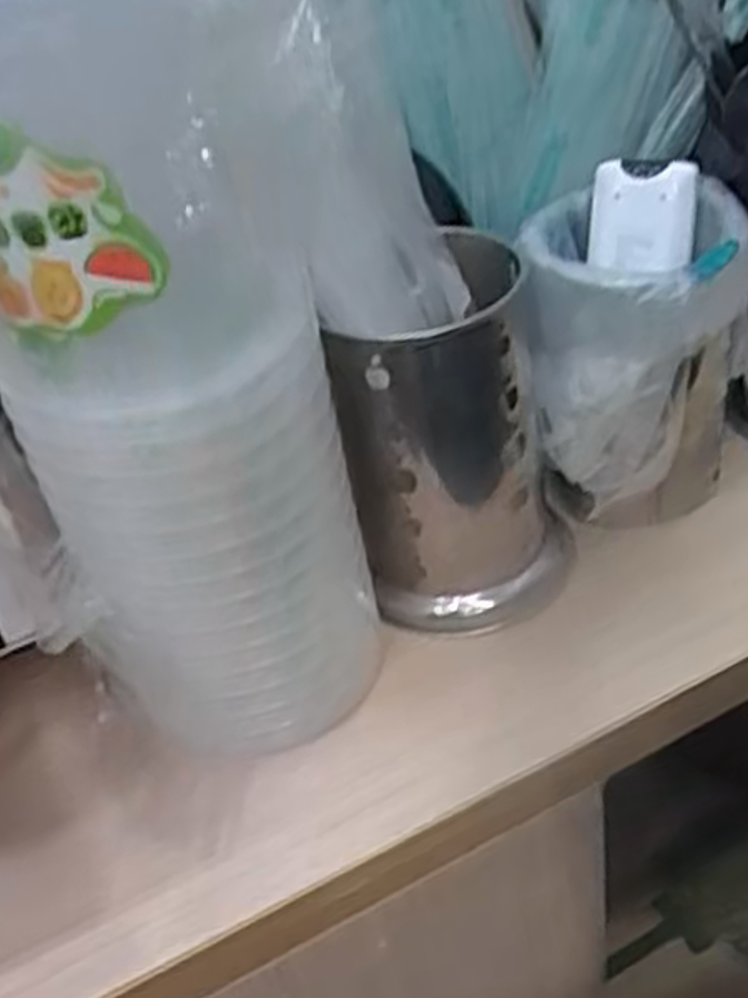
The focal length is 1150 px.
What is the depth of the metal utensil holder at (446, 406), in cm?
55.5
